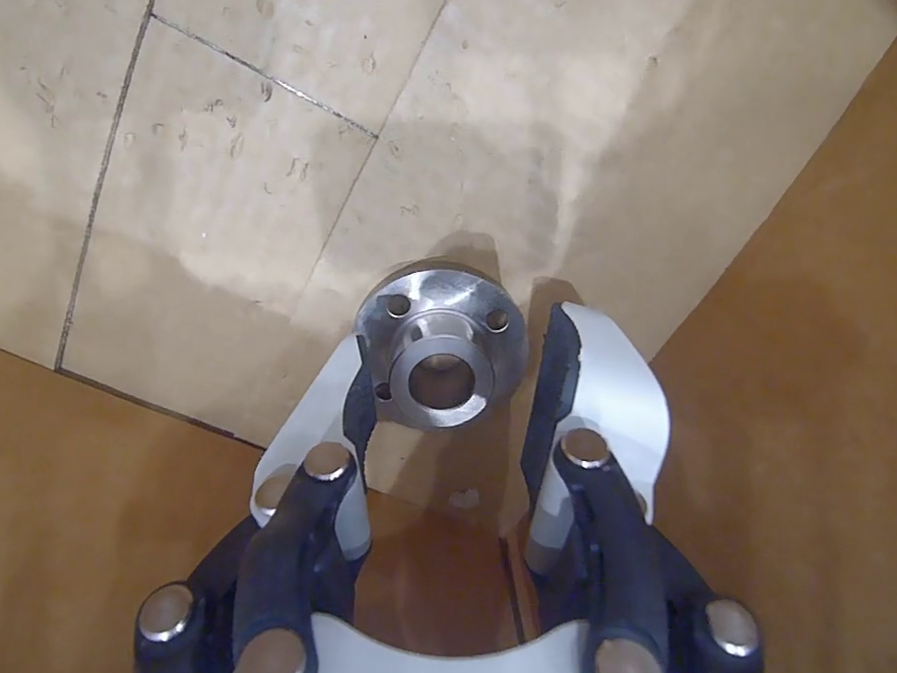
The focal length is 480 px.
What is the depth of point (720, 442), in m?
0.120
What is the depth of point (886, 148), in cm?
10.9
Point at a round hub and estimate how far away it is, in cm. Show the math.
Pixel: (445, 337)
Edges: (424, 268), (466, 422)
Span in the image = √((466 - 424)² + (422 - 268)²) = 160 px
Actual span ≈ 4.9 cm
Depth = focal length × actual span / span in the image = 480 × 4.9 / 160 = 14.7 cm
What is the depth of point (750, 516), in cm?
10.2
